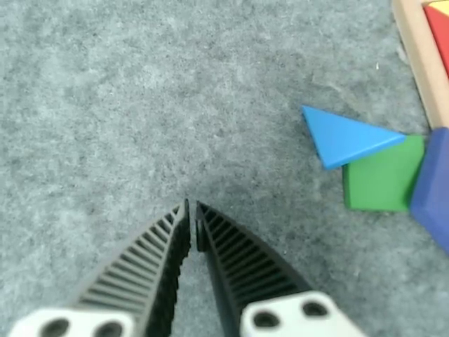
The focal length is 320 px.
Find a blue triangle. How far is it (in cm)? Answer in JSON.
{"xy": [347, 137], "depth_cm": 13.6}
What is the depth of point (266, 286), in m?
0.08
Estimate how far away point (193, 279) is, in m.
0.14
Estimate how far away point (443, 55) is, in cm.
14.8
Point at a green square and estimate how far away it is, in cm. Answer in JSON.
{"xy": [384, 175], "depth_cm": 13.8}
